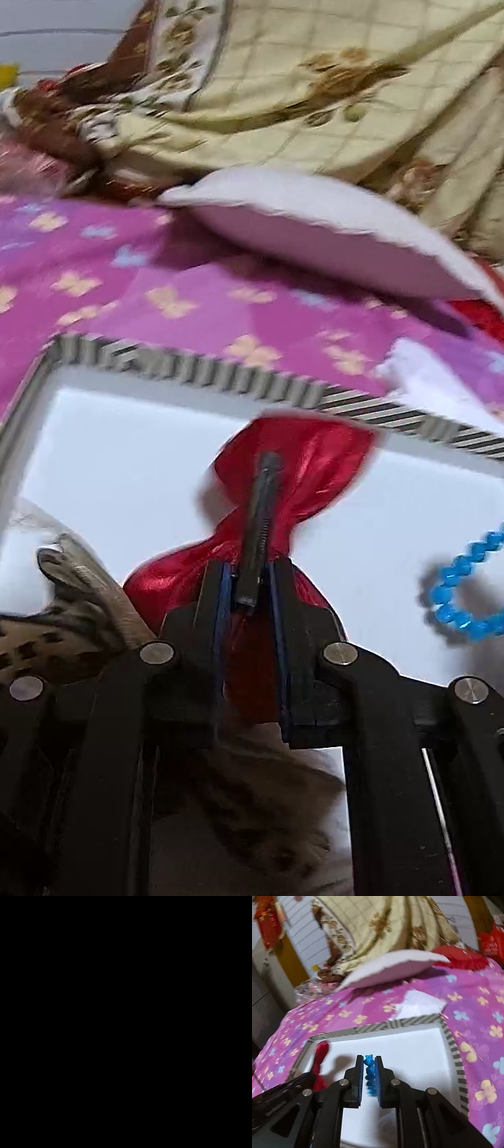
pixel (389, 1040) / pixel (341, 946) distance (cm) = 90.9
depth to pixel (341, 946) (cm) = 78.7
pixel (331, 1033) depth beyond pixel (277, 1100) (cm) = 20.7
